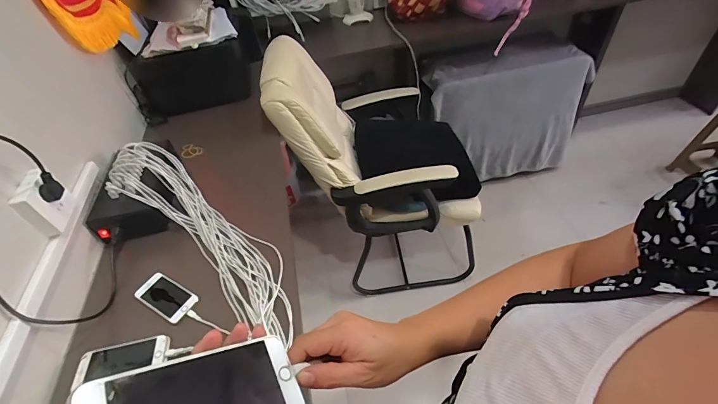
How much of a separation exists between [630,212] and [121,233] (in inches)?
78.85

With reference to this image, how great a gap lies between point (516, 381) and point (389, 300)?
4.421ft

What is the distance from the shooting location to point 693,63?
207.3cm

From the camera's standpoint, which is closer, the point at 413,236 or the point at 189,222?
the point at 189,222

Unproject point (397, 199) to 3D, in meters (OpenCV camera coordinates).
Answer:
(0.125, -0.009, 1.155)

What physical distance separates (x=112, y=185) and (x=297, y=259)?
1.033 metres

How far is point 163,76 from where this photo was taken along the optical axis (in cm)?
101.4

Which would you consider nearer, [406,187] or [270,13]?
[406,187]

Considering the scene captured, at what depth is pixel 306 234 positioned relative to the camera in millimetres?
1818

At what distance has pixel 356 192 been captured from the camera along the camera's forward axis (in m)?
1.099

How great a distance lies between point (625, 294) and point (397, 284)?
1.324m

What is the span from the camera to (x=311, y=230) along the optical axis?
6.016ft

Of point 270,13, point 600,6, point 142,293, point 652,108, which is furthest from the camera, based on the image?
point 652,108

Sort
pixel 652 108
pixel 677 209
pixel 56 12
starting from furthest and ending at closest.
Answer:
1. pixel 652 108
2. pixel 56 12
3. pixel 677 209

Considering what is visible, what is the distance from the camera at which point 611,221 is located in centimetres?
169.8

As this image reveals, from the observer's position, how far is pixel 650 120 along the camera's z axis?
2166 millimetres

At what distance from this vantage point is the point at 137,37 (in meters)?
1.048

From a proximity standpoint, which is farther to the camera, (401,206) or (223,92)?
(401,206)

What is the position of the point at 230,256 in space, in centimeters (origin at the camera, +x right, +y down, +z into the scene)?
(-25.1, 10.6, 69.0)

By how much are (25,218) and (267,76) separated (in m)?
0.595

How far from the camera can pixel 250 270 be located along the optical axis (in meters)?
0.661

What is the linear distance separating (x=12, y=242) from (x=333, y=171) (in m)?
0.718

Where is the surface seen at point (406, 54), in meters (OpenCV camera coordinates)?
(0.180, -0.554, 1.331)
